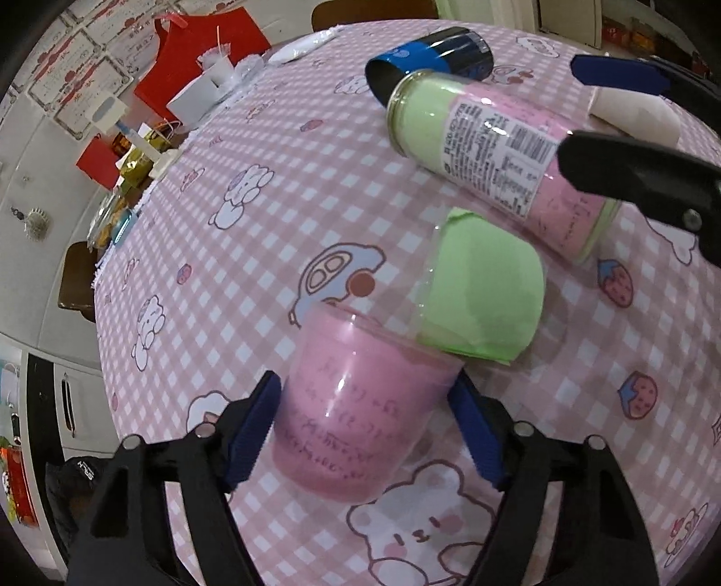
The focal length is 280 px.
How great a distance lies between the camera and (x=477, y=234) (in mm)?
90

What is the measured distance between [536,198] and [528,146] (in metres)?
0.024

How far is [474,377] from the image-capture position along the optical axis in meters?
0.125

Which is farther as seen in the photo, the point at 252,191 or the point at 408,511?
the point at 252,191

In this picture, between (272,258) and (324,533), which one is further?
(272,258)

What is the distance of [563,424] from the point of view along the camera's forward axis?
10.0 centimetres

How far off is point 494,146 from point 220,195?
10.58 inches

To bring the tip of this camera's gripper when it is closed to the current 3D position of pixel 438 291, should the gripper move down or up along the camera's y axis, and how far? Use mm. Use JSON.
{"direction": "up", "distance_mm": 38}

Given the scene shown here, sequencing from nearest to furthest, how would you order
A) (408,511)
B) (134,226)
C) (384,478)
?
(384,478)
(408,511)
(134,226)

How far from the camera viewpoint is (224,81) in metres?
0.432

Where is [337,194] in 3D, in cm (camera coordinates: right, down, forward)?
(-1.9, -8.0, 19.5)

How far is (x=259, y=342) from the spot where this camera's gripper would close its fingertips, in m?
0.080

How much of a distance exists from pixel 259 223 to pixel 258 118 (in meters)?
0.219

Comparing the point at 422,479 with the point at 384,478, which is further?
the point at 422,479

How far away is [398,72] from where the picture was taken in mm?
154

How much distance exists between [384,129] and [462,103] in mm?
120

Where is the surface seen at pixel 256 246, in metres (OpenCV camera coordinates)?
(-0.084, -0.043, 0.204)

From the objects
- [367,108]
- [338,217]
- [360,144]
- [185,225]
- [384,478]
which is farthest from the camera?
[185,225]

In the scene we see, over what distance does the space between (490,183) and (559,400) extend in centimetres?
11.2

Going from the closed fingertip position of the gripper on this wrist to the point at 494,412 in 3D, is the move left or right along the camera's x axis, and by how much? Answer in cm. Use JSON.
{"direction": "right", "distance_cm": 4.4}

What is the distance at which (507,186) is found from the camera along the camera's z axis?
0.107m

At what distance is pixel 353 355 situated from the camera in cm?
8.4

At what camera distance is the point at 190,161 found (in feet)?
1.116

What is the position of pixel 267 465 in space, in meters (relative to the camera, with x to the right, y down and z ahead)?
(-0.058, 0.100, 0.141)

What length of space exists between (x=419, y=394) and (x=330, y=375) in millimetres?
30

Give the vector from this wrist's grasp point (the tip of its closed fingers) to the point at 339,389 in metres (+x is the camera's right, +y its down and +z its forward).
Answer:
(-0.007, -0.007, -0.047)

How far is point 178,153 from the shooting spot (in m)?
0.385
